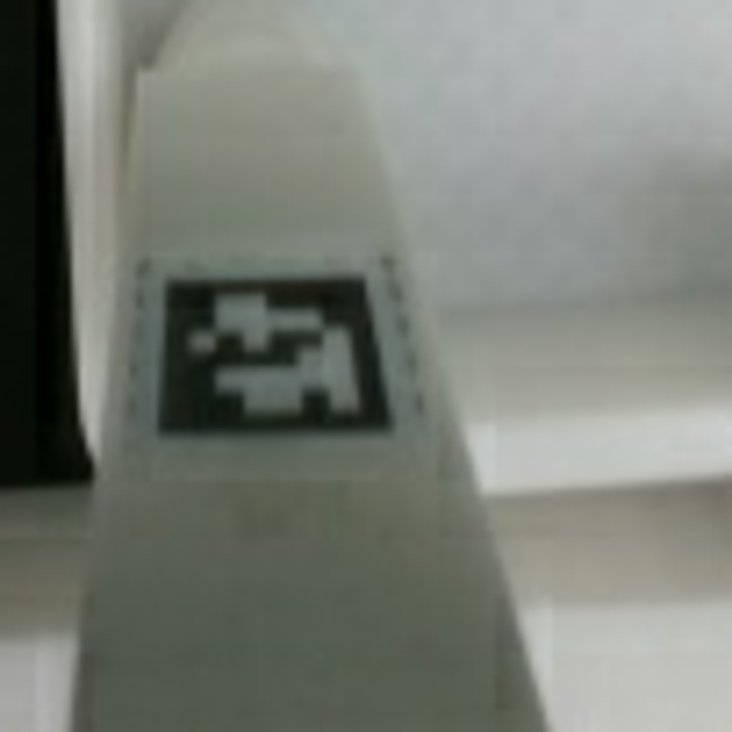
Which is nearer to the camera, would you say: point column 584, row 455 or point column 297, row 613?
point column 297, row 613
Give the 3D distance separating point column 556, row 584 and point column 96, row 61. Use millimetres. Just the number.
85
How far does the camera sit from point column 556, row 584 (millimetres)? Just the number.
184
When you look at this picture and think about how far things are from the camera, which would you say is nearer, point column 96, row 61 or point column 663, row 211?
point column 96, row 61
